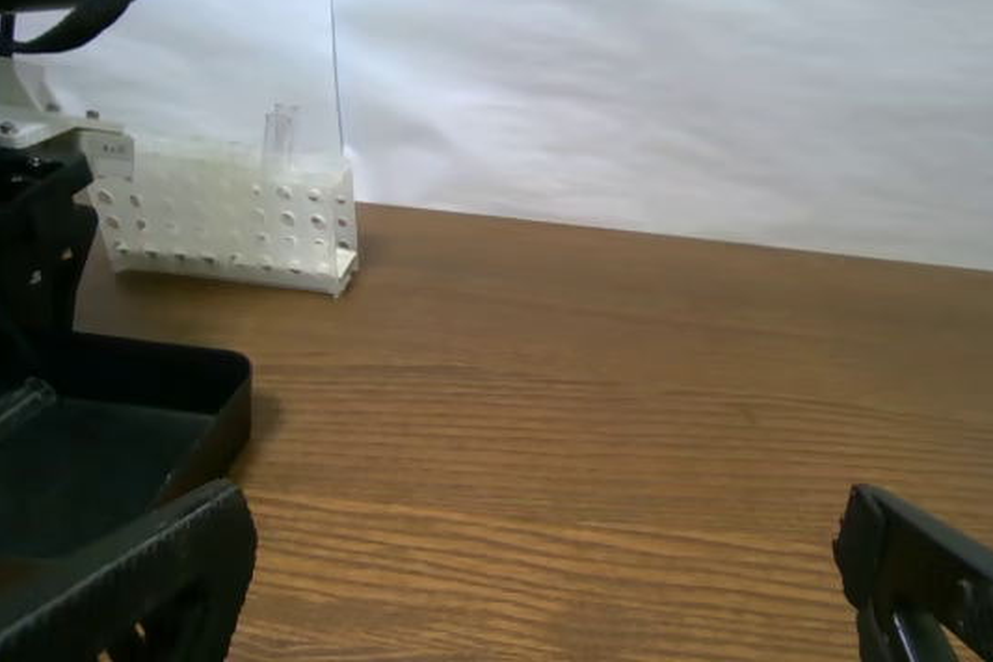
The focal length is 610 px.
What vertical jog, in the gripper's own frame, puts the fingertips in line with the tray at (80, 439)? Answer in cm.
13.0 down
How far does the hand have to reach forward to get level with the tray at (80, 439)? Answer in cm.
17.9
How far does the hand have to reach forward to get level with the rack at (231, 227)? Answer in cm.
35.7
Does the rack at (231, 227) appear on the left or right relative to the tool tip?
left
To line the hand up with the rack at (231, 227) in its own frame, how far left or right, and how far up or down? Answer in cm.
23.9 to the left and 7.1 down
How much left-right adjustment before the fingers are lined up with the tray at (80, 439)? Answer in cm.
25.1 to the left
